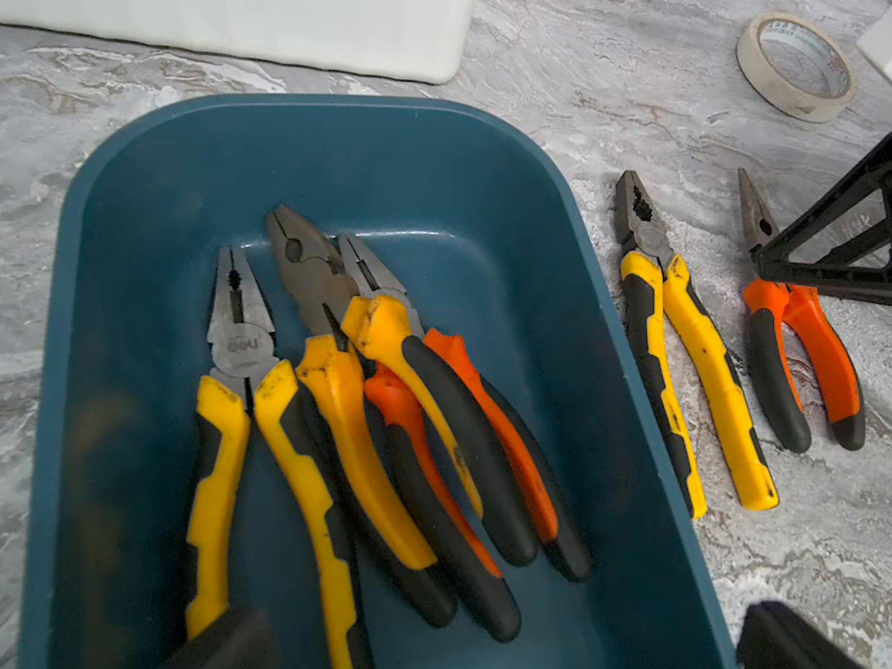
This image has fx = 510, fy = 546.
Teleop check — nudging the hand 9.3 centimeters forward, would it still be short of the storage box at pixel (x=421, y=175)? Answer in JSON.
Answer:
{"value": true}
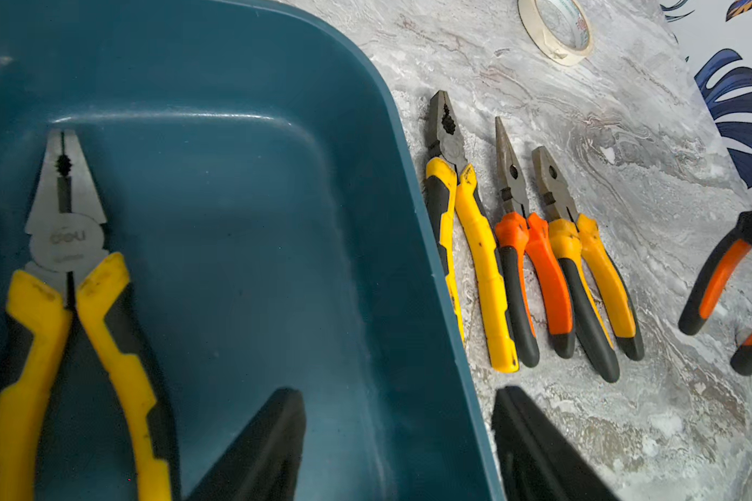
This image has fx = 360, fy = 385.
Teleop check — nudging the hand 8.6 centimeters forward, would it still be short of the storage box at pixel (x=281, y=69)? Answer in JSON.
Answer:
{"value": true}
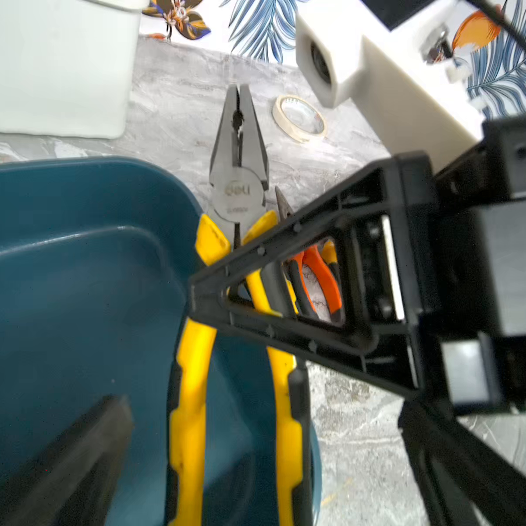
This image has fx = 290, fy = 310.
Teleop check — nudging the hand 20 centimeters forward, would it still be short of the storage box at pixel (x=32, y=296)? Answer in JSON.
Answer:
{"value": false}
